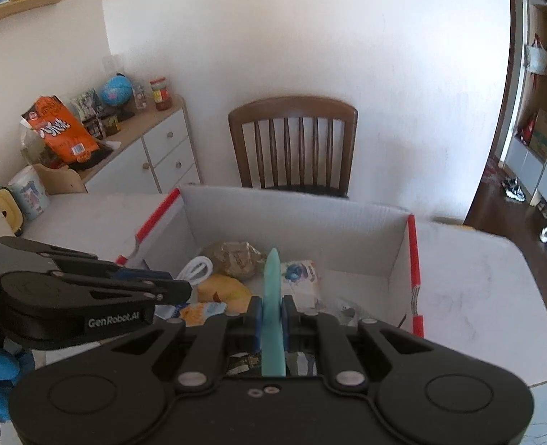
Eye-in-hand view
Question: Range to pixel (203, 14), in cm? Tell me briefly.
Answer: Pixel (203, 14) appears at a camera distance of 73.5 cm.

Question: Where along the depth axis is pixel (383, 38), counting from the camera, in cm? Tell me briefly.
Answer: From the lens, pixel (383, 38) is about 68.3 cm away.

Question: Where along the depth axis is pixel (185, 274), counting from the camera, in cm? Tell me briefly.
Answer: From the viewpoint of this photo, pixel (185, 274) is 20.5 cm away.

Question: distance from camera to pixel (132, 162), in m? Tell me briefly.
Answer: The estimated depth of pixel (132, 162) from the camera is 0.746 m.

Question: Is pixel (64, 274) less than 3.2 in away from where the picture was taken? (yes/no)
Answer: no

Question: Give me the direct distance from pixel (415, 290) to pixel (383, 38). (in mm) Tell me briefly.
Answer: Pixel (383, 38) lies at a distance from pixel (415, 290) of about 873 mm.

